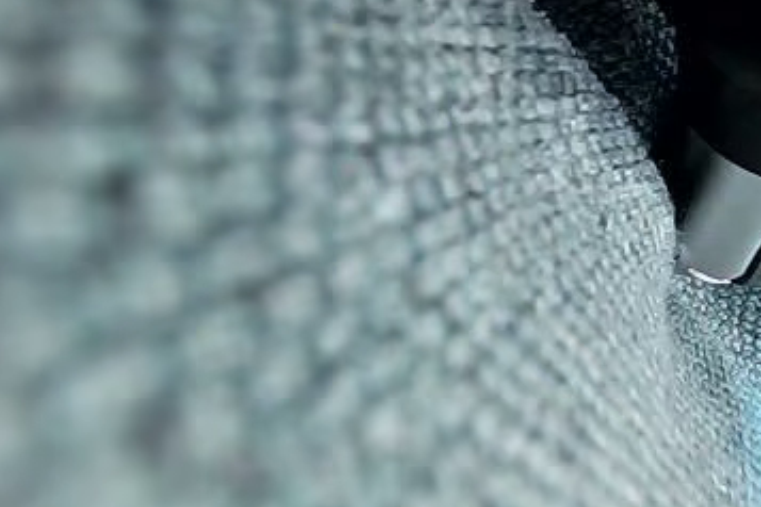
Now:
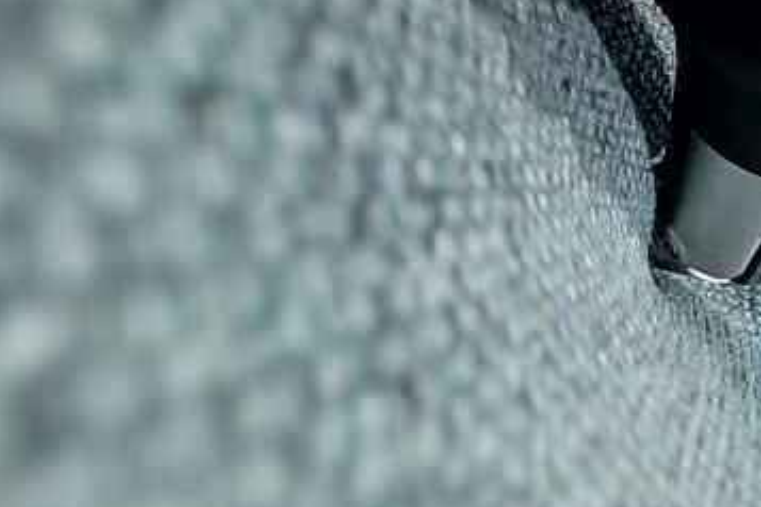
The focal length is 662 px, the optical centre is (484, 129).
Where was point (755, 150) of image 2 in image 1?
on the gripper
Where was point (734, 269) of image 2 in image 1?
on the gripper
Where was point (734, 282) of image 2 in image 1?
on the gripper
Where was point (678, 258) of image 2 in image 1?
on the gripper
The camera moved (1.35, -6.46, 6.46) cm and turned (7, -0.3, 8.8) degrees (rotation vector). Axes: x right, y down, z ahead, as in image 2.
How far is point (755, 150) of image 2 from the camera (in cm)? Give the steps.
Same point in image 1: it moves with the camera, so can't triangulate
Estimated depth ≈ 7.0 cm
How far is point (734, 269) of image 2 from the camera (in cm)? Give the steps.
Same point in image 1: it moves with the camera, so can't triangulate
Estimated depth ≈ 8.4 cm
